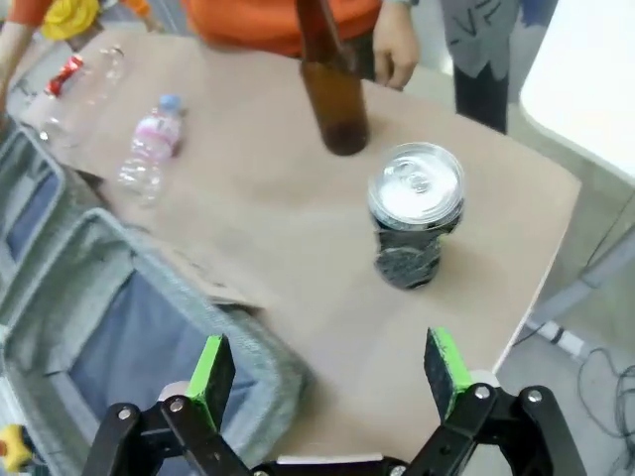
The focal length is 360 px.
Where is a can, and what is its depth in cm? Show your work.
Pixel: (418, 193)
Edges: (372, 216), (461, 216)
Apparent size = 461 − 372 = 89 px
True size ≈ 5.3 cm
Depth = focal length × true size / apparent size = 360 × 5.3 / 89 = 21.4 cm
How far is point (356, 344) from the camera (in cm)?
29.3
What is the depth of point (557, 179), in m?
0.311
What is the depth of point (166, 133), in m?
0.421
